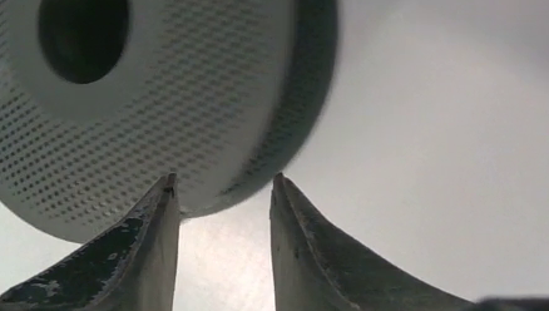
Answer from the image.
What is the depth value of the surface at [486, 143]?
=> Close to 234 mm.
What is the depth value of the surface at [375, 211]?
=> Close to 254 mm.
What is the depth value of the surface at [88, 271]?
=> Close to 82 mm.
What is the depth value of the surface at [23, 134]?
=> Close to 246 mm.
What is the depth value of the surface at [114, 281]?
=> Close to 79 mm.
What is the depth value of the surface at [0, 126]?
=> Close to 251 mm.
